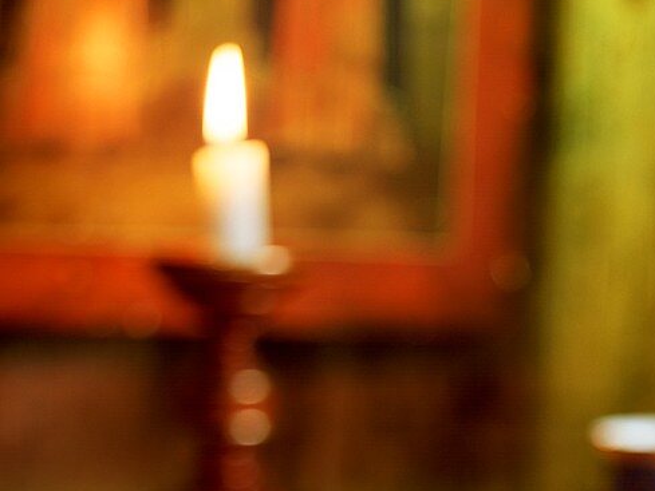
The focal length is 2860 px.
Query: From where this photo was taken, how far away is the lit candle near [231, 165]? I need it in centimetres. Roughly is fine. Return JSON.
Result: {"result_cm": 131}
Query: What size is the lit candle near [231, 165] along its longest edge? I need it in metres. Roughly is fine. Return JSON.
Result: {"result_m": 0.10}
